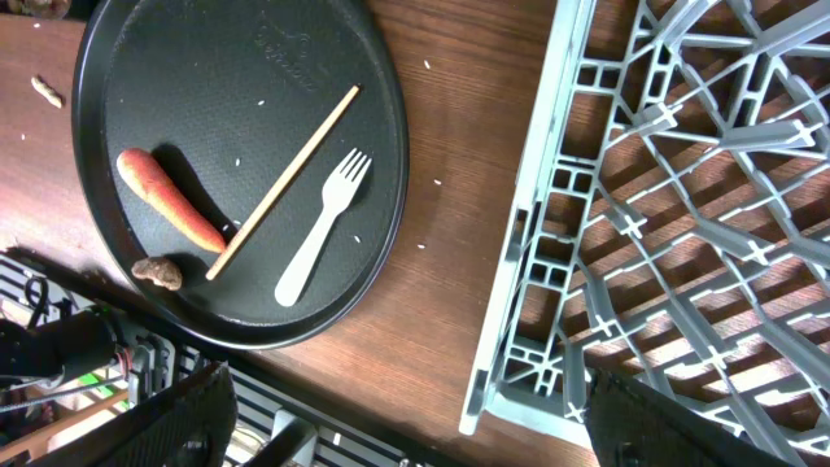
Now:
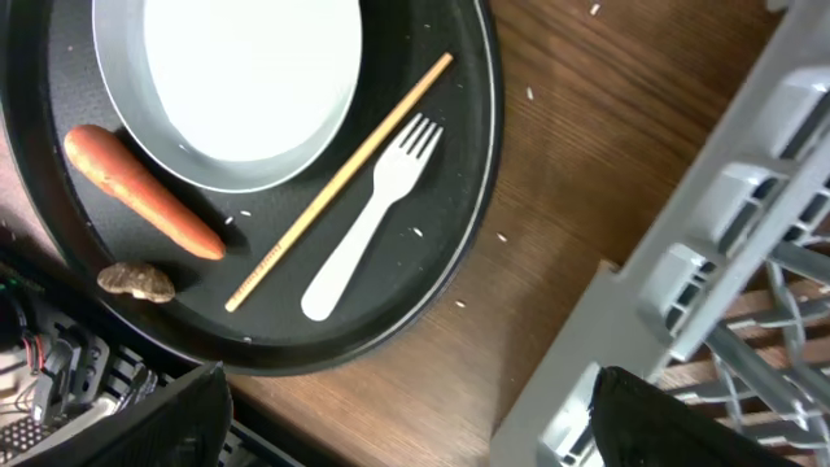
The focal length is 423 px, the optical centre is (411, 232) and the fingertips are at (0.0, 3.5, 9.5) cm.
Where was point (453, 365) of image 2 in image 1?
[429, 301]
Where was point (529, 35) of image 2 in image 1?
[415, 22]
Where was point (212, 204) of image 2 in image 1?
[214, 208]
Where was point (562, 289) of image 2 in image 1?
[495, 212]
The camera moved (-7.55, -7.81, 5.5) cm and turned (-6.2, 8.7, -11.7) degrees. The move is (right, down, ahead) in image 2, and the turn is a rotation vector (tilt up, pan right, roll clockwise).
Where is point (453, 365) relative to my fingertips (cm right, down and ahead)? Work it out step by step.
Same point in image 1: (429, 301)
Lens distortion: small
Without the rotation = (429, 301) rotated by (6.2, -8.7, 11.7) degrees = (355, 251)
Shift in y = 251 - 365 = -114 px
Pixels from centre = 251 - 232 = 19 px
Depth = (focal length · move down - pixels from centre · move ahead) / shift = (423 · (-7.81) - 19 · 5.5) / (-114) = (-3303.63 - 104.5) / (-114) = -3408.13 / (-114) = 29.9 cm
Right of the camera = (x - centre x) · depth / focal length = (453 - 411) · 29.9 / 423 = 3.0 cm
Down from the camera = (y - centre y) · depth / focal length = (365 - 232) · 29.9 / 423 = 9.4 cm
Offset = (right, down, depth) - fingertips = (3.0, 9.4, 29.9) - (0.0, 3.5, 9.5) = (3.0, 5.9, 20.4) cm
Between the fingers? no
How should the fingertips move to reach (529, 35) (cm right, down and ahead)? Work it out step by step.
Same point in image 1: (415, 22)
Lens distortion: small
Without the rotation = (415, 22) rotated by (6.2, -8.7, 11.7) degrees = (399, -40)
Shift in x = 399 - 529 = -130 px
Pixels from centre = 399 - 411 = -12 px
Depth = (focal length · move right - pixels from centre · move ahead) / shift = (423 · (-7.55) - (-12) · 5.5) / (-130) = (-3193.65 - (-66)) / (-130) = -3127.65 / (-130) = 24.1 cm
Right of the camera ≈ 6.8 cm
Down from the camera ≈ -11.3 cm
Offset = (right, down, depth) - fingertips = (6.8, -11.3, 24.1) - (0.0, 3.5, 9.5) = (6.8, -14.8, 14.6) cm
Between the fingers? no
